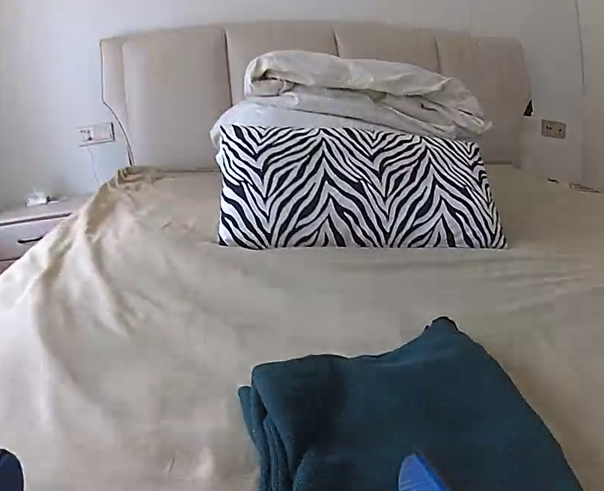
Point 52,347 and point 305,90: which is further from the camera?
point 305,90
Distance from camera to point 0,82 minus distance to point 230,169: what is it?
36.2 in
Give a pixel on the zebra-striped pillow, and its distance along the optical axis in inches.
356,188, 35.4 in
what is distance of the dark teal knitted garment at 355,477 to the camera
10.6 in
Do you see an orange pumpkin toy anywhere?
no
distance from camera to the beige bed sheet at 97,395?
15.2 in
